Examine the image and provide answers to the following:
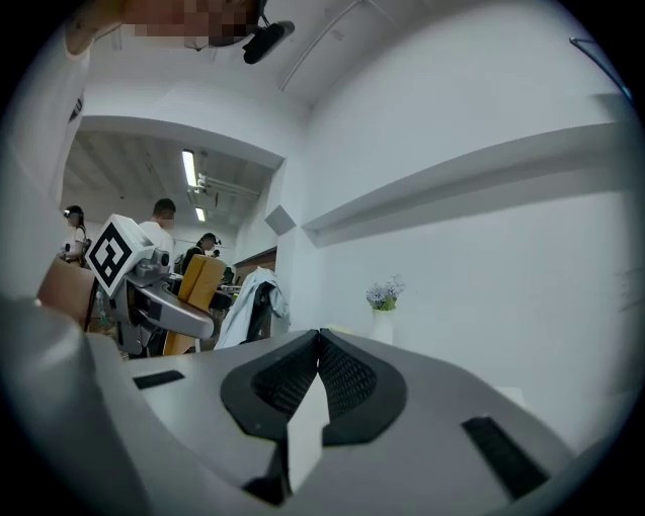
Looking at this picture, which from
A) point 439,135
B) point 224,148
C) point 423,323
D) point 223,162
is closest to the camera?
point 439,135

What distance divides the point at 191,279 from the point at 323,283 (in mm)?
995

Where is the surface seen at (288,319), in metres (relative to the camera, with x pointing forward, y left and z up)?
(1.060, 0.251, -0.449)

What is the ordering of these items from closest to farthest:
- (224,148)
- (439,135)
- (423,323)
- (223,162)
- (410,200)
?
(439,135) → (423,323) → (410,200) → (224,148) → (223,162)

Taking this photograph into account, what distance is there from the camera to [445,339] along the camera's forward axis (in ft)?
1.500

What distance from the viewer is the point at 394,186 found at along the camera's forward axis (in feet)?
1.905

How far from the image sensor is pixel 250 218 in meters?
3.591

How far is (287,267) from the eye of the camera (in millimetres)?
1192

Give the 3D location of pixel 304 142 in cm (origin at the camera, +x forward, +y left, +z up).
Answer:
(137.7, 19.4, 123.3)

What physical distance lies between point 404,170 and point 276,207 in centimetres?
93.9

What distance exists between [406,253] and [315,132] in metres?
1.409

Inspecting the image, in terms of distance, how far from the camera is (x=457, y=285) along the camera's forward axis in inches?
18.11

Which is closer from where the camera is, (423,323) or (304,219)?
(423,323)

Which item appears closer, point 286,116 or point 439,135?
point 439,135

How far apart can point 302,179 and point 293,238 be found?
531 millimetres

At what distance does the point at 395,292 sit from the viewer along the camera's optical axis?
0.409 metres

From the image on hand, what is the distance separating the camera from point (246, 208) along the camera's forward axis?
4.488m

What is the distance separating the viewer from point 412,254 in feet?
2.053

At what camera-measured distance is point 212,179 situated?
2502 millimetres

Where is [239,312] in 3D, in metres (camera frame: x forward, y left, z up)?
(0.789, 0.476, -0.313)

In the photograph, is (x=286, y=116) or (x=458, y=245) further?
(x=286, y=116)

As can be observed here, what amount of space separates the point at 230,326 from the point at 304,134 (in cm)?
188.3

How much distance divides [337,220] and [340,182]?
0.256 m
